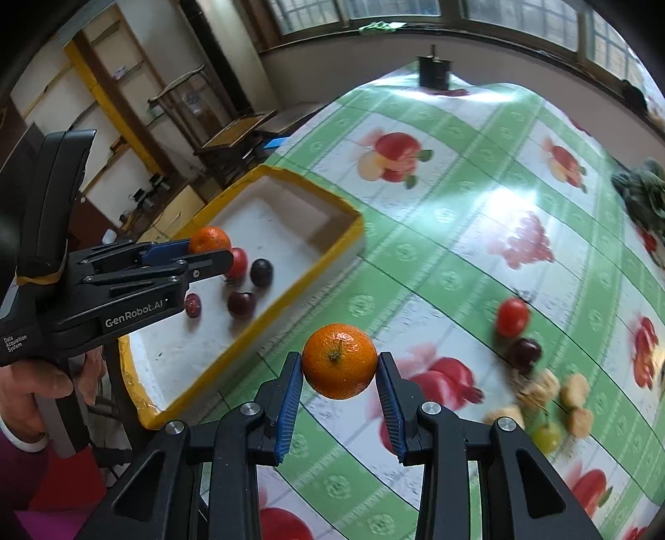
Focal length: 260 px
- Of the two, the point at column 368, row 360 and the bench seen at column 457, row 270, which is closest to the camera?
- The point at column 368, row 360.
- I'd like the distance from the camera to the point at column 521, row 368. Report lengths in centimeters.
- Roughly 15.3 centimeters.
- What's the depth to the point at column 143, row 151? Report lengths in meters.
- Roughly 1.237 meters.
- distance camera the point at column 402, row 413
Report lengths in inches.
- Roughly 3.0 inches.
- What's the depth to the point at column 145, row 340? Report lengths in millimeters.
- Roughly 272 millimeters.
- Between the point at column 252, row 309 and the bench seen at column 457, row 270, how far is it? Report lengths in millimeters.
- Roughly 198 millimeters.
